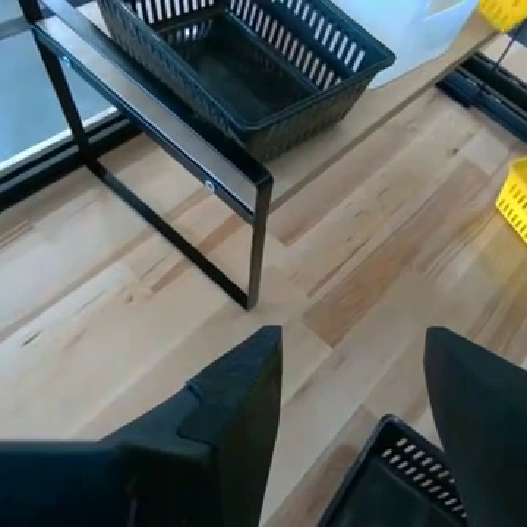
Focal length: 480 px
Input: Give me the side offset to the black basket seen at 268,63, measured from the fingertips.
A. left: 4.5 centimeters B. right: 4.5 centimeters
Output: A. left: 4.5 centimeters
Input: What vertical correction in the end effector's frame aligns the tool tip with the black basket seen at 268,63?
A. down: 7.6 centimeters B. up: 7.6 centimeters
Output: B. up: 7.6 centimeters
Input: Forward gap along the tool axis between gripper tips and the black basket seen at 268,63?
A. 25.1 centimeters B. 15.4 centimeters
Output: A. 25.1 centimeters
